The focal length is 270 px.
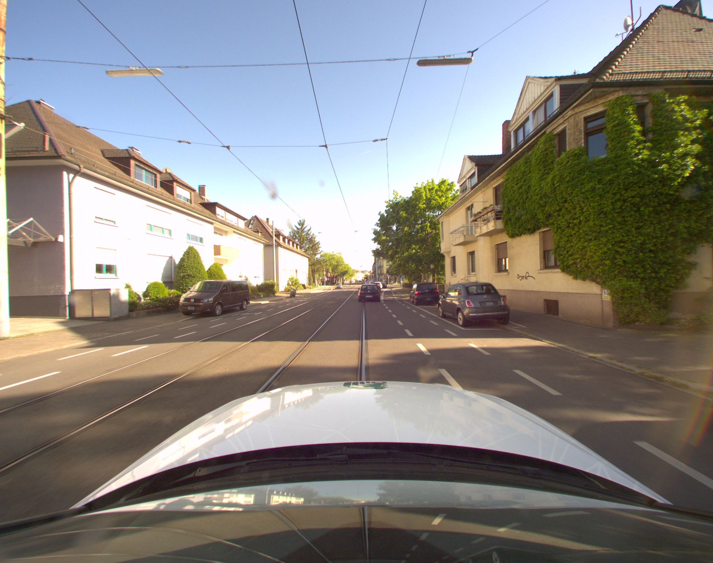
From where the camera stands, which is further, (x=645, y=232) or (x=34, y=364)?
(x=645, y=232)

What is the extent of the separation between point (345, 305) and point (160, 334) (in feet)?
34.5

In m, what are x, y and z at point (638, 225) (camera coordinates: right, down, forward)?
(8.00, -1.55, 7.71)

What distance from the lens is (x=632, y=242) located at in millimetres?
7694

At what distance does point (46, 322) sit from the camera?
37.2 feet

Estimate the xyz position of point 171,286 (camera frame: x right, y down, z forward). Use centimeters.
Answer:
(-1305, 43, 1830)

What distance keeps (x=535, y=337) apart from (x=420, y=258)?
18.6 m

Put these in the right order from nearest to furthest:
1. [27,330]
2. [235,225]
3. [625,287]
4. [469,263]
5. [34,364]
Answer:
[34,364], [625,287], [27,330], [469,263], [235,225]

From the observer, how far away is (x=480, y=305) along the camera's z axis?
8.41 metres

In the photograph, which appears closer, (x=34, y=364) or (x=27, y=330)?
(x=34, y=364)

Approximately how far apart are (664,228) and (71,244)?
22533mm

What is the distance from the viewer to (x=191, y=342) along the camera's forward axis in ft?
24.1

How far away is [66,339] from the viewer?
8.69 metres

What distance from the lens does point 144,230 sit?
16.2 metres

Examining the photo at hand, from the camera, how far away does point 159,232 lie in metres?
17.7

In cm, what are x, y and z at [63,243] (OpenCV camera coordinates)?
(-1325, -162, 1187)

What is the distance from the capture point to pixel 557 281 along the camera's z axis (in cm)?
984

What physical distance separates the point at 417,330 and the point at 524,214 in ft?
22.7

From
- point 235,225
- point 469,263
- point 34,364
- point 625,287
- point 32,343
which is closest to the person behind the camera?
point 34,364

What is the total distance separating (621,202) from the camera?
307 inches

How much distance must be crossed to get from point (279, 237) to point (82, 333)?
123 ft

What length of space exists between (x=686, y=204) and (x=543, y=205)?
3.50 metres

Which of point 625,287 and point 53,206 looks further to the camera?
point 53,206
